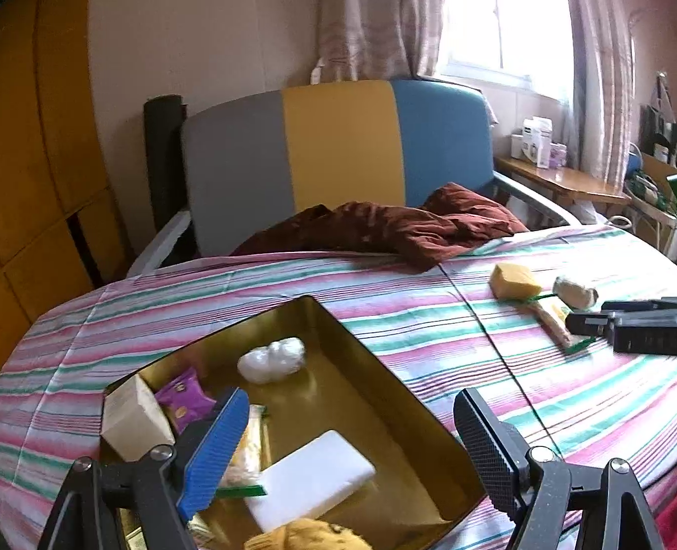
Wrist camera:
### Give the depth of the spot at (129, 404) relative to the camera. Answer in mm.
198 mm.

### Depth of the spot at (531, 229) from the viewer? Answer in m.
1.443 m.

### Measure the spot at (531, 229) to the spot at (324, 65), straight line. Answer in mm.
1329 mm.

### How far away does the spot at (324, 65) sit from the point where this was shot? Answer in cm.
99.1 cm.

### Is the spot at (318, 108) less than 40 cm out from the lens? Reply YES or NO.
NO.

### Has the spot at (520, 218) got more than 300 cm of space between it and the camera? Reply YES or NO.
NO.

